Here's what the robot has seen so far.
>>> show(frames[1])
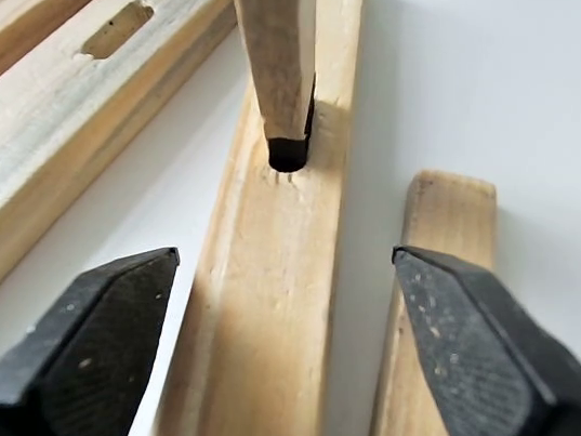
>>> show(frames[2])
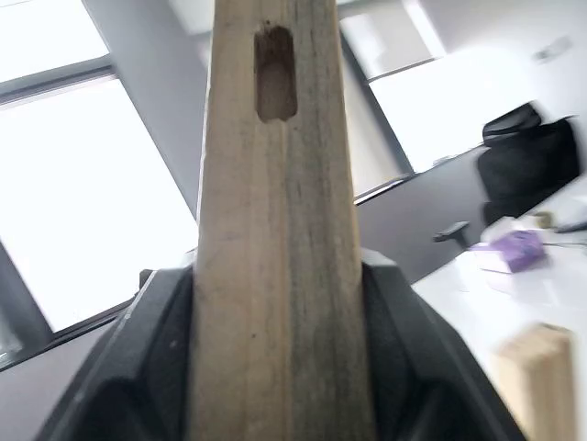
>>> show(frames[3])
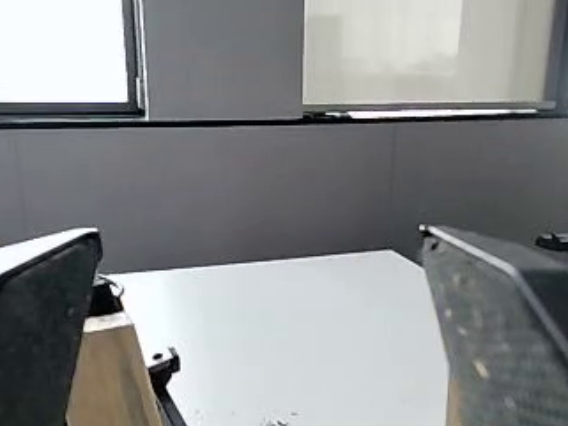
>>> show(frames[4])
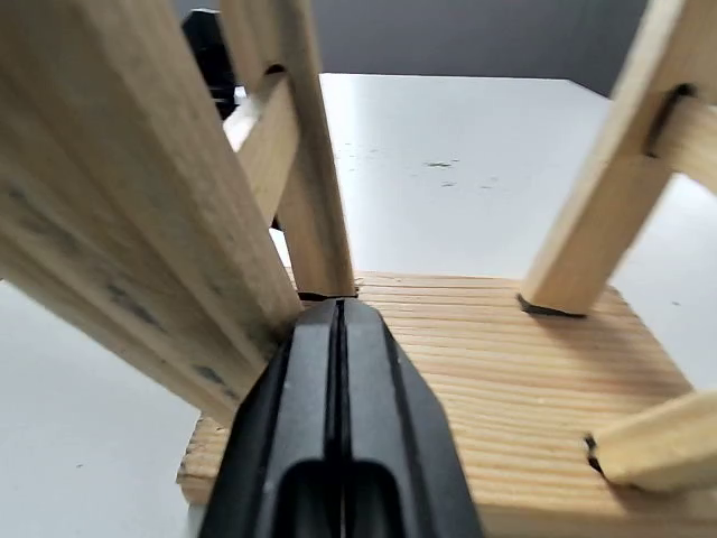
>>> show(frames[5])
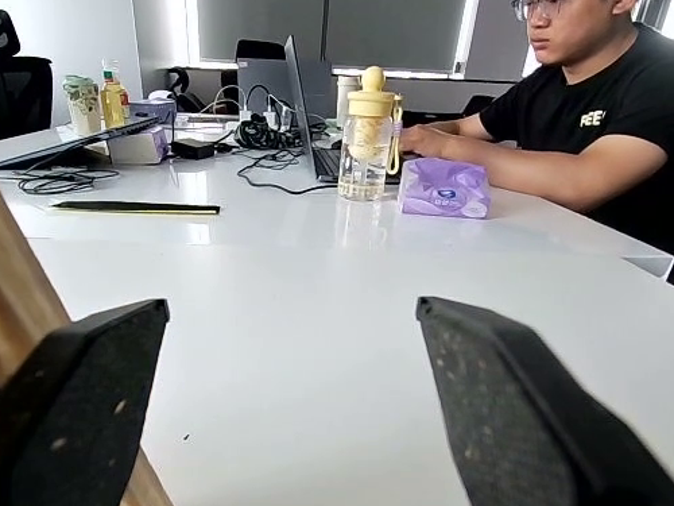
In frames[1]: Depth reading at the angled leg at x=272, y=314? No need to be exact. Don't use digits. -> eight centimetres
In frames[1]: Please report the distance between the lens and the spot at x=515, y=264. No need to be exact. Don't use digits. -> eleven centimetres
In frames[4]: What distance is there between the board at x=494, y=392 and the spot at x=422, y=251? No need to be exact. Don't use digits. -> fifteen centimetres
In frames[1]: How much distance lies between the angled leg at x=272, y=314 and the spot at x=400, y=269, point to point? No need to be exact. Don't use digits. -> four centimetres
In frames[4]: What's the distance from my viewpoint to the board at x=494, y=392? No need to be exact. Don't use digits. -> fifteen centimetres
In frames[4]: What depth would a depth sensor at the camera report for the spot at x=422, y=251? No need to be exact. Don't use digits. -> twenty-eight centimetres
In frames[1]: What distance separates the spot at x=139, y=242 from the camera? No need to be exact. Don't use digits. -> twelve centimetres
